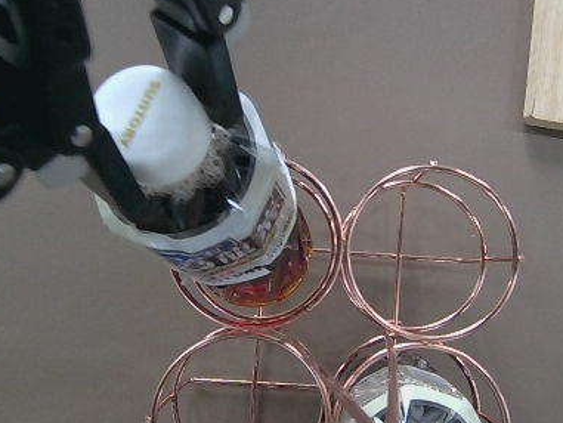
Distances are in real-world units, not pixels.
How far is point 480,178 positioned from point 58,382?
0.309 meters

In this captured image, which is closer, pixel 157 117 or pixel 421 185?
pixel 157 117

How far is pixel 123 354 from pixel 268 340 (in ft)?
0.306

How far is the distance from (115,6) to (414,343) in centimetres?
30.3

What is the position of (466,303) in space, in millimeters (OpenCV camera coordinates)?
(122, 61, 449)

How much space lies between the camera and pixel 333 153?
1.529ft

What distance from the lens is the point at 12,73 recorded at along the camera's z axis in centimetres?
14.9

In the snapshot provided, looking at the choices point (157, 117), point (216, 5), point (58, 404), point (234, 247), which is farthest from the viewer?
point (58, 404)

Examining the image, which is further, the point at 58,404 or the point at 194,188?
the point at 58,404

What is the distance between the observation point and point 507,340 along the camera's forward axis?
449 mm

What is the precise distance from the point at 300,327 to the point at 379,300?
55mm

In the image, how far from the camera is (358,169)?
1.524 ft

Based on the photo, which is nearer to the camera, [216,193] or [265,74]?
[216,193]

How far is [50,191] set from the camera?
46.1 cm

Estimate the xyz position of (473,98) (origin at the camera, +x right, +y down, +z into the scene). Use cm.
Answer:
(13.3, -7.8, 47.2)

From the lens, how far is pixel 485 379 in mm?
445

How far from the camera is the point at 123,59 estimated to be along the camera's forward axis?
475mm

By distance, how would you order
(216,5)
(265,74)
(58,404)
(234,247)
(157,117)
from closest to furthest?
(216,5)
(157,117)
(234,247)
(58,404)
(265,74)

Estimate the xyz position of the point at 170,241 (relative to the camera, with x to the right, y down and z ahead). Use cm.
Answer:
(-3.7, 1.0, 23.3)

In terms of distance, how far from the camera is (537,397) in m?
0.444

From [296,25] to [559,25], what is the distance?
0.599 feet

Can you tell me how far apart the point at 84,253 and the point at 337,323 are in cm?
17.2

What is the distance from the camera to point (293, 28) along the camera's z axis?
478mm
